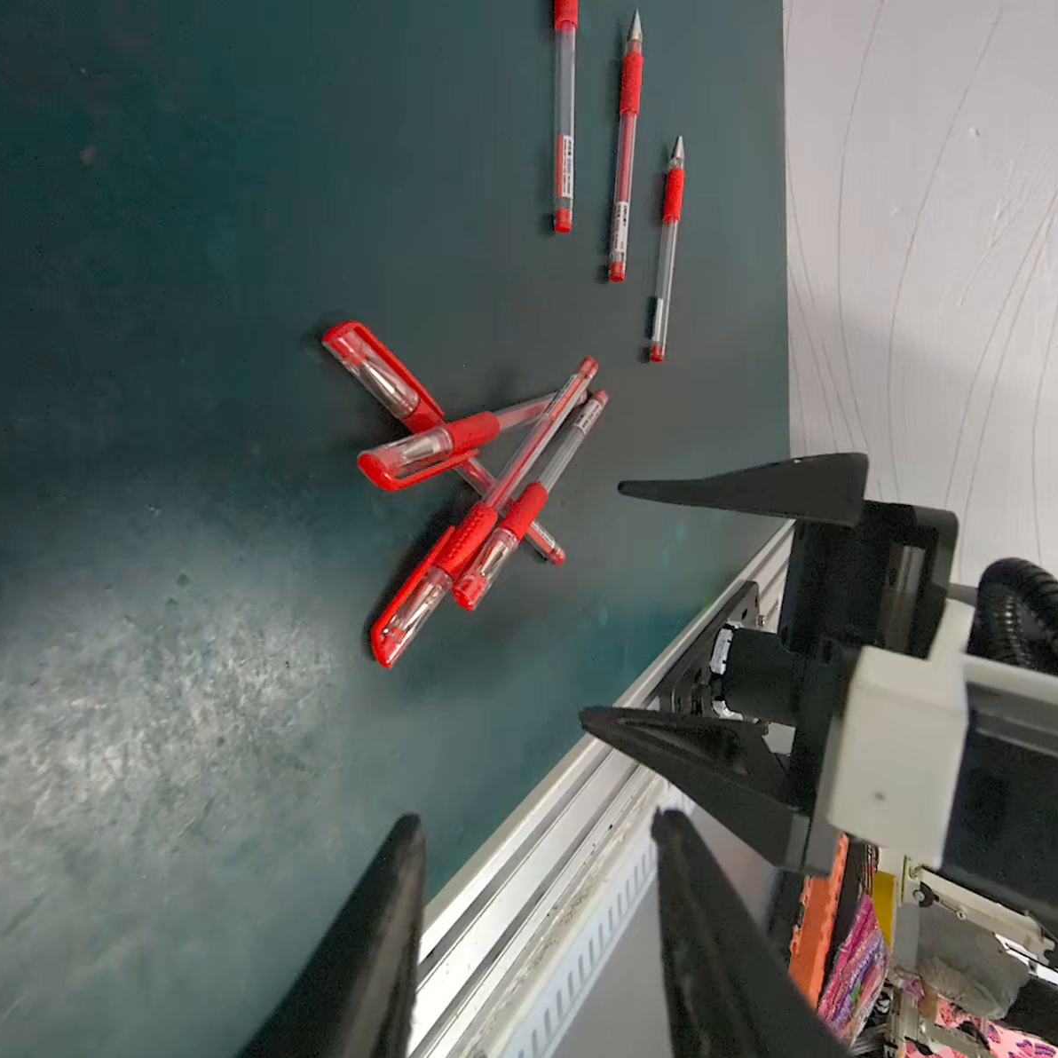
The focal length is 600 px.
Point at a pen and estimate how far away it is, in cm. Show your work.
Location: (675, 164)
Edge pixels: (656, 362), (680, 137)
Size in pixels = √((680 − 656)² + (362 − 137)²) = 226 px
True size ≈ 13.8 cm
Distance = focal length × true size / size in pixels = 600 × 13.8 / 226 = 36.6 cm
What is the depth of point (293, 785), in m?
0.183
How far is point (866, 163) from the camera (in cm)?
60.5
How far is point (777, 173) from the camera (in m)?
0.566
